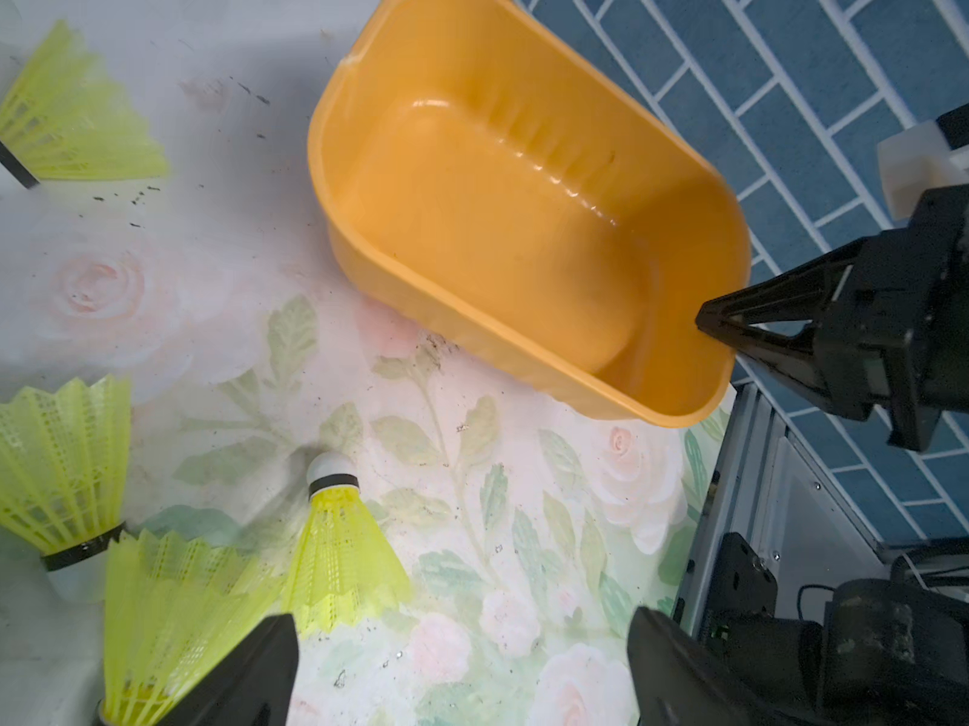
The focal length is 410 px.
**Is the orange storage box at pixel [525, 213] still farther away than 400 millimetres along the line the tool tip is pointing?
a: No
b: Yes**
a

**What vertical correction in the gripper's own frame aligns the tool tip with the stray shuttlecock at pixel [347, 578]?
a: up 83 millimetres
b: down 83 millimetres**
b

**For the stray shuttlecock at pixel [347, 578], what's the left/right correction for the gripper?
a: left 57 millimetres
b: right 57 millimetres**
a

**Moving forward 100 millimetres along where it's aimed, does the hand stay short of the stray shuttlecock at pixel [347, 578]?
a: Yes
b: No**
b

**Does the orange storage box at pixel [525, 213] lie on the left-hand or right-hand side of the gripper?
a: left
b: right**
b

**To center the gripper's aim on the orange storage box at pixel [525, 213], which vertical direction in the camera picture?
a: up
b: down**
a

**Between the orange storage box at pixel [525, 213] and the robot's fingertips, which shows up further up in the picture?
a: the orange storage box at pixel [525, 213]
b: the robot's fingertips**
a

